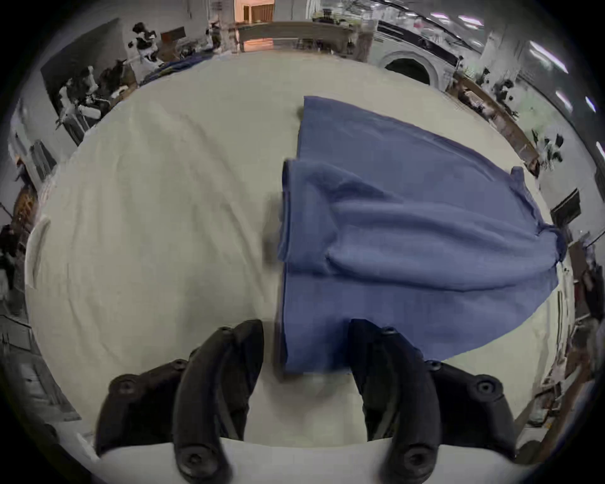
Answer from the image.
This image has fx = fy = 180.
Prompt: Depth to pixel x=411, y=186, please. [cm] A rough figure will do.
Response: 15

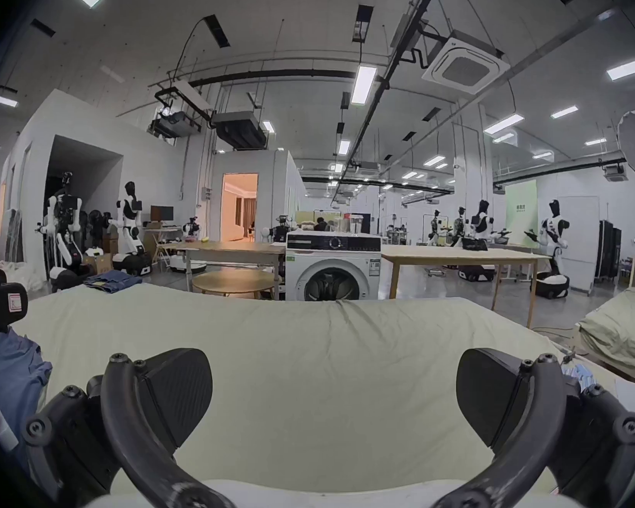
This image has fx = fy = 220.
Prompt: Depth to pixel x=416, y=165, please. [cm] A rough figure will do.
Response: 798

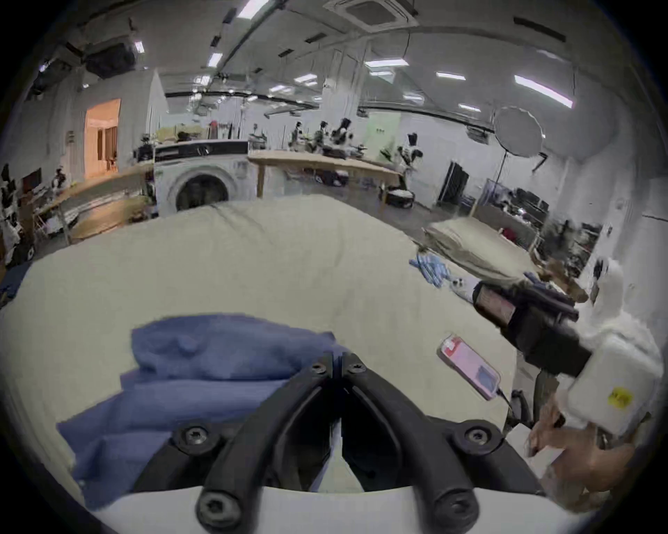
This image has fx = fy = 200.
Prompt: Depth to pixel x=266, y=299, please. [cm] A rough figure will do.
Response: 36

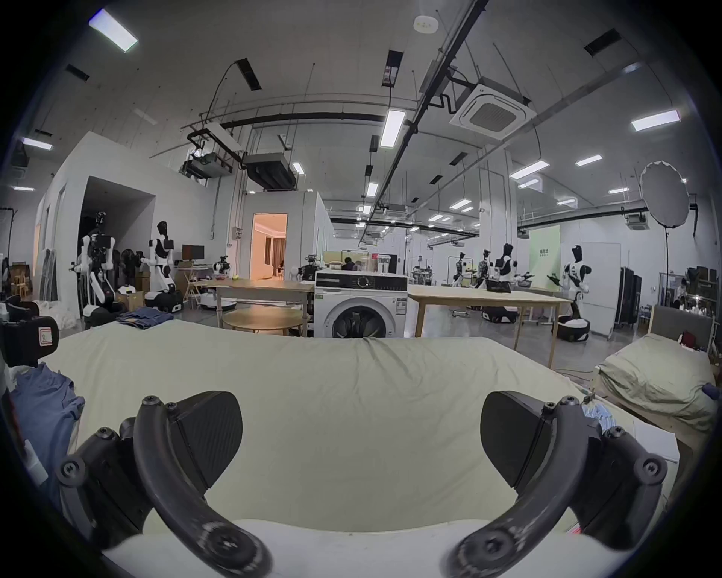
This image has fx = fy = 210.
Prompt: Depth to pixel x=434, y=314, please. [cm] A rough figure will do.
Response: 435

